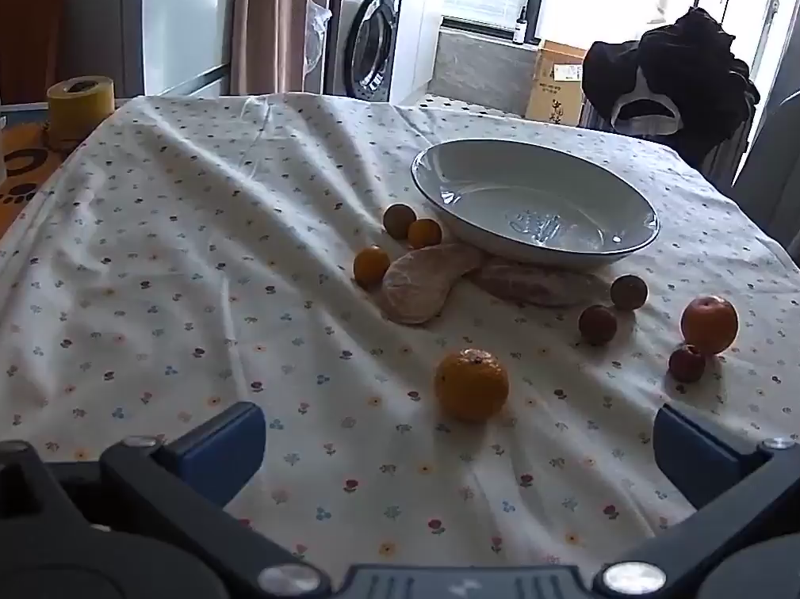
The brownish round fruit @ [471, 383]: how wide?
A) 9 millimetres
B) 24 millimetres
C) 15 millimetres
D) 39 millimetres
D
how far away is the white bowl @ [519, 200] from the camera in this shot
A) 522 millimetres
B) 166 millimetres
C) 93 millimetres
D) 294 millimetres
A
